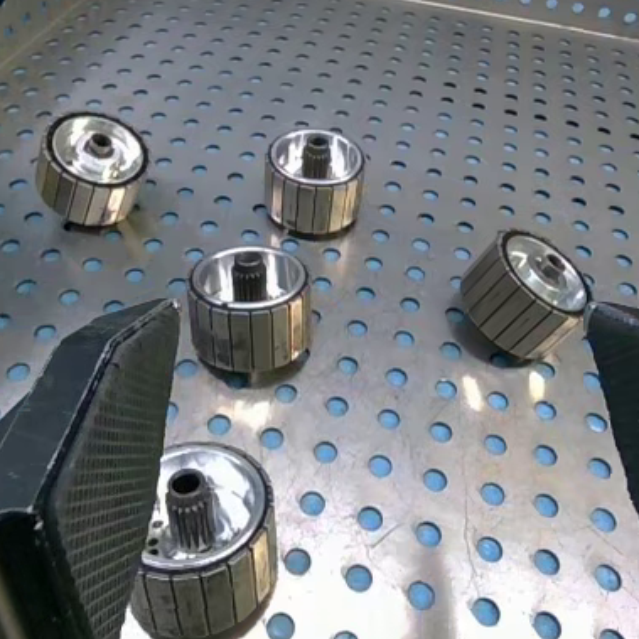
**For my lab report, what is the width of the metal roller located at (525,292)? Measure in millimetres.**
approximately 35 millimetres

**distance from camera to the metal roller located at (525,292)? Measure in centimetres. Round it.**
approximately 20 centimetres

